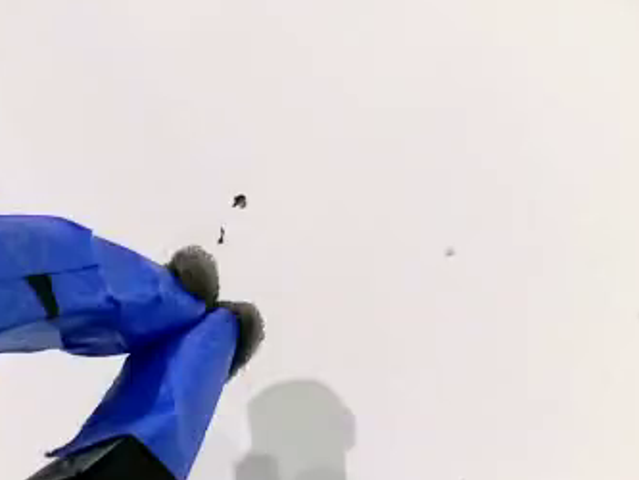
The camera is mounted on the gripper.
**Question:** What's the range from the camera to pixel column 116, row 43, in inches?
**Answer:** The depth is 8.8 in.

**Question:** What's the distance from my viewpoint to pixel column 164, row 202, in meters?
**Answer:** The depth is 0.196 m.

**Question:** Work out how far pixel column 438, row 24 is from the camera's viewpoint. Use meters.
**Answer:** The camera is 0.176 m from pixel column 438, row 24.

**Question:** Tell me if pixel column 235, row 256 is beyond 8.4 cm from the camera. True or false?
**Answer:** true

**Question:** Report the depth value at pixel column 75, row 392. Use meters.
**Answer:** Around 0.186 m.

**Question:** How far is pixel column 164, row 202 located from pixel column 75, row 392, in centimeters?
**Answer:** Around 4.6 cm.

